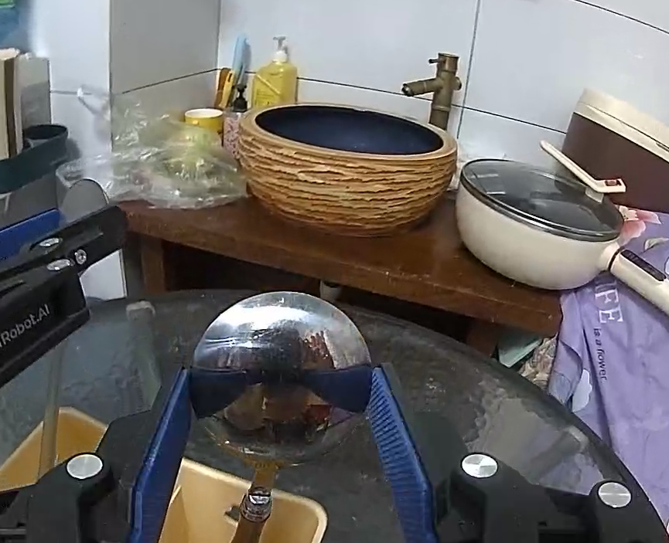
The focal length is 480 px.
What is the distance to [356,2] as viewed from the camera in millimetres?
922

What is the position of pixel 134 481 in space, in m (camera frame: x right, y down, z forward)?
(-0.034, 0.037, 0.072)

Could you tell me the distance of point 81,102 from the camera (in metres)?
0.745

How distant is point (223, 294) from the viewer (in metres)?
0.585

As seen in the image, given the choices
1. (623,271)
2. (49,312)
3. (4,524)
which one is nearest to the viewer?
(4,524)

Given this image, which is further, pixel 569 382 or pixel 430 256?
pixel 430 256

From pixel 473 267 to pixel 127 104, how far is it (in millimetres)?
653

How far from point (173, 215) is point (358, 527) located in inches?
23.23

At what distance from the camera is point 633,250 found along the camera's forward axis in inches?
24.39

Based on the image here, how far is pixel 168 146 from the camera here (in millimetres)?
774

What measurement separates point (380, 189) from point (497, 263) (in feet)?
0.678

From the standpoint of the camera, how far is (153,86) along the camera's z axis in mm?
846

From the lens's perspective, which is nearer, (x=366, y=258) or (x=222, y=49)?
(x=366, y=258)

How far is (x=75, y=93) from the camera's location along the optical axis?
29.09 inches

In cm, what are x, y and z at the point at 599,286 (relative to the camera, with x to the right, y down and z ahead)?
(41.1, 2.6, 65.6)

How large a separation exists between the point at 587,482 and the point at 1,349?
1.576 feet

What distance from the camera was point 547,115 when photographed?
3.071 ft

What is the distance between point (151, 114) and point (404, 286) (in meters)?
0.526

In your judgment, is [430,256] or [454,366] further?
[430,256]

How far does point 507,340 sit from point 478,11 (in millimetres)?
671

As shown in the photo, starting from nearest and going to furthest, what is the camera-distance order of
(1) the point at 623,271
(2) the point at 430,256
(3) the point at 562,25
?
(1) the point at 623,271
(2) the point at 430,256
(3) the point at 562,25

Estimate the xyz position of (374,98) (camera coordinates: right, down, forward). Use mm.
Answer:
(96, -386, 1018)

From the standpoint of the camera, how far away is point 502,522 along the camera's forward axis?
0.067 metres
